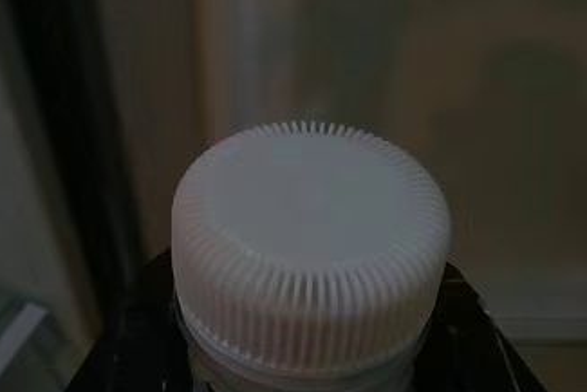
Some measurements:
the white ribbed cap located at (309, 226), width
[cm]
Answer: Roughly 2.7 cm.
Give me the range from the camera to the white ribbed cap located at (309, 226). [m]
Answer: Roughly 0.070 m.
